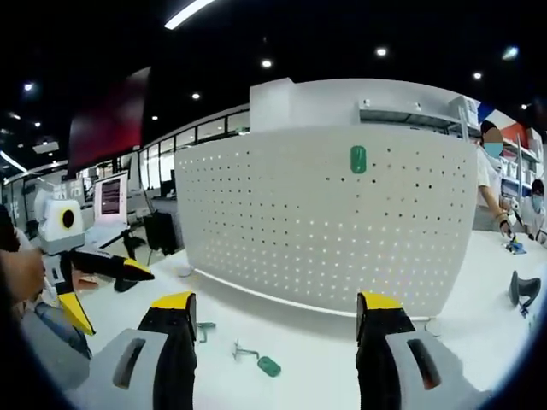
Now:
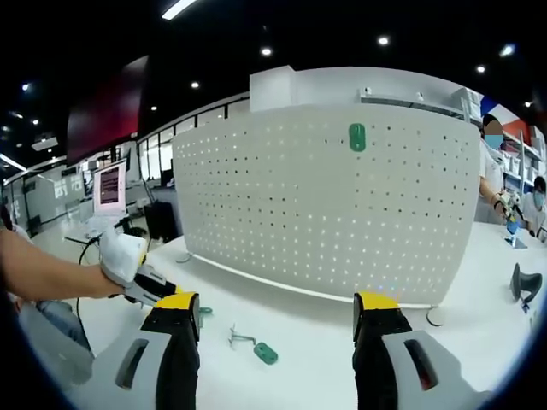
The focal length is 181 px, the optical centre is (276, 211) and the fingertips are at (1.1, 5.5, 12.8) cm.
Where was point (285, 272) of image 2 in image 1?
[287, 288]
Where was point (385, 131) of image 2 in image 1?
[385, 152]
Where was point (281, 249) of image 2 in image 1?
[283, 267]
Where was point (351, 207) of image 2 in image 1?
[351, 227]
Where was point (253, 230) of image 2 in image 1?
[255, 247]
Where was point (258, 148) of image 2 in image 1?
[260, 168]
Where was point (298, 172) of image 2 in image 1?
[300, 193]
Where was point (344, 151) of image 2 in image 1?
[345, 173]
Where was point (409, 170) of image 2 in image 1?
[408, 190]
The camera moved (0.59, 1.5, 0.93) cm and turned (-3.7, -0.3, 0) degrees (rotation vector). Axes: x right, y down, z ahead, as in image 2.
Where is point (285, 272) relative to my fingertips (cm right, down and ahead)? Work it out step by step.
Same point in image 1: (287, 288)
Lens distortion: small
Corrected for the turn = (287, 288) rotated by (3.7, 0.3, 0) degrees = (288, 275)
Shift in x = 288 − 285 = 3 px, too small to triangulate
Depth ≈ 37.3 cm
Right of the camera ≈ 2.1 cm
Down from the camera ≈ 13.0 cm
Offset = (right, down, depth) − fingertips = (2.1, 13.0, 37.3) − (1.1, 5.5, 12.8) = (1.0, 7.5, 24.5) cm
Would closing now pinch that exact spot? no
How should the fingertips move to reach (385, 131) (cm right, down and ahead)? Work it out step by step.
Same point in image 1: (385, 152)
Lens distortion: too large to triangulate
Depth ≈ 21.8 cm
Right of the camera ≈ 16.5 cm
Down from the camera ≈ -12.2 cm
Offset = (right, down, depth) − fingertips = (16.5, -12.2, 21.8) − (1.1, 5.5, 12.8) = (15.4, -17.7, 9.0) cm
Would closing now pinch that exact spot? no
